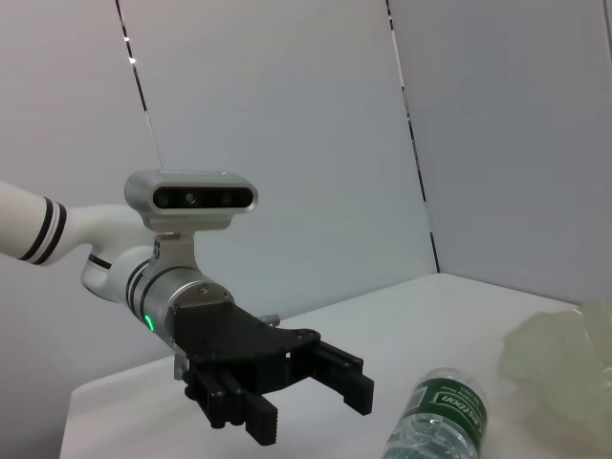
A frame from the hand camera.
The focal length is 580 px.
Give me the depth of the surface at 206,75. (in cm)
85.7cm

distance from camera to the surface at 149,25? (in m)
0.832m

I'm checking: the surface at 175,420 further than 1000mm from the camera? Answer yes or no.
no

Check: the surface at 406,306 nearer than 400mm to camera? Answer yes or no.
no

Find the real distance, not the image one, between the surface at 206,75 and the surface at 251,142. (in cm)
11.8cm

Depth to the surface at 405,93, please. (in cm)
94.1cm

